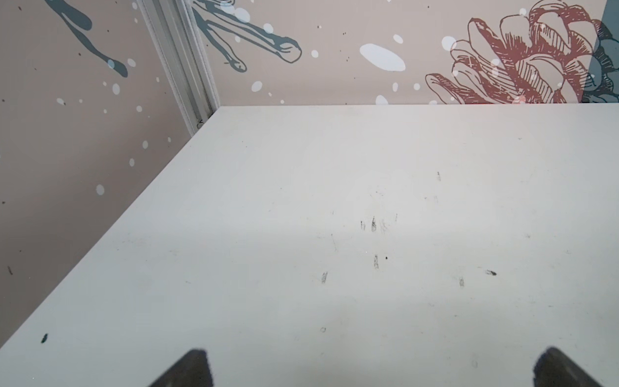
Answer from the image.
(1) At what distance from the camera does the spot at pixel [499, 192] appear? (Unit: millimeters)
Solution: 275 millimeters
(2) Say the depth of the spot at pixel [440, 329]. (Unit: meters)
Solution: 0.201 meters
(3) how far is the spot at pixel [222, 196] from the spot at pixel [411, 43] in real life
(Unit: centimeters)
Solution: 30.0 centimeters
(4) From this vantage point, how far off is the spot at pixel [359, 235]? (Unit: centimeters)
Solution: 27.3 centimeters
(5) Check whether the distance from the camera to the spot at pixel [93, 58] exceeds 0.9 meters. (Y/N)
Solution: N
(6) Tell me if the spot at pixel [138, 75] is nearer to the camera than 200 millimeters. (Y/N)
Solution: N
